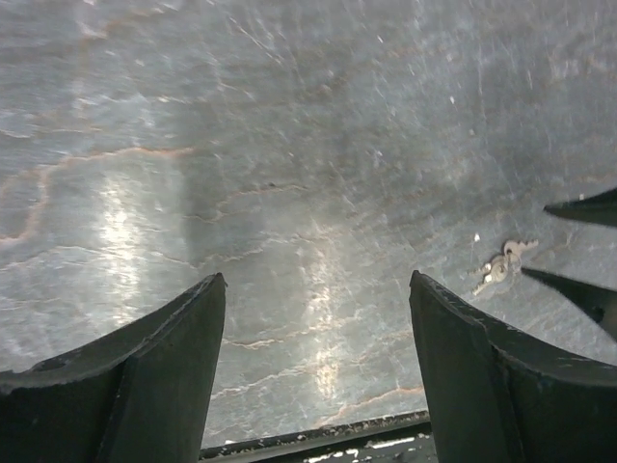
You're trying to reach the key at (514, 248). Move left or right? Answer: Right.
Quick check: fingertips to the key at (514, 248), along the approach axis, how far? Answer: 105 millimetres.
